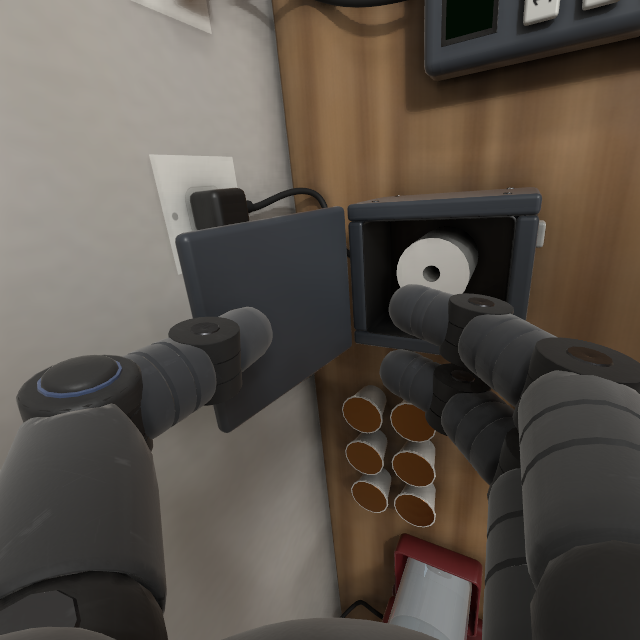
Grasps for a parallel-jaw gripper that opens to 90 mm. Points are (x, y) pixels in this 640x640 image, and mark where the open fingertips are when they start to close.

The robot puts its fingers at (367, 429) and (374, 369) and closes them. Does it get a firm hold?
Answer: No

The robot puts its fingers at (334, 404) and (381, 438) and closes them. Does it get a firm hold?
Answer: No

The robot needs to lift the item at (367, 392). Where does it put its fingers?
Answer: [[345, 384], [396, 418]]

